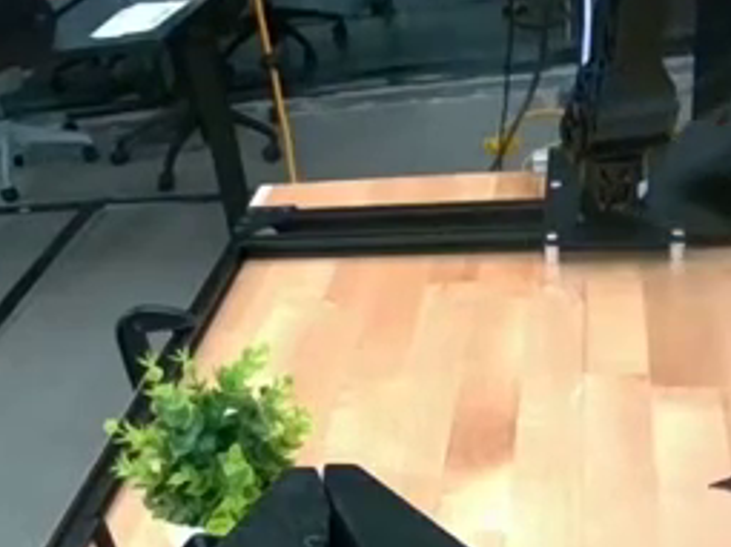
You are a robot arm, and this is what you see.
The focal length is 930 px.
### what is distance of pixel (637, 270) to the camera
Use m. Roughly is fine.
0.83

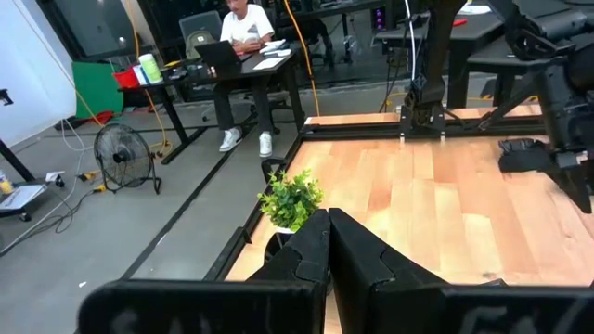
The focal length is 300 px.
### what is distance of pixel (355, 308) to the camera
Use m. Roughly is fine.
0.07

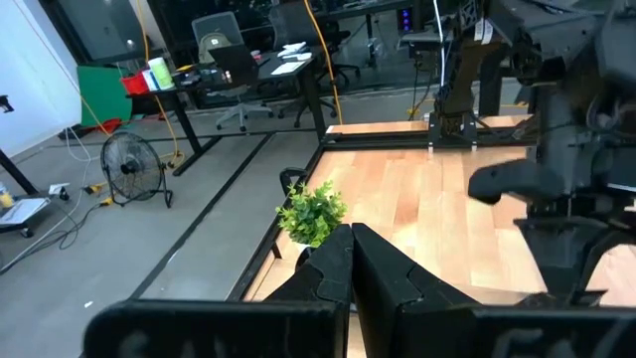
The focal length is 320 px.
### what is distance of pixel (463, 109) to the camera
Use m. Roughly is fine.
0.77

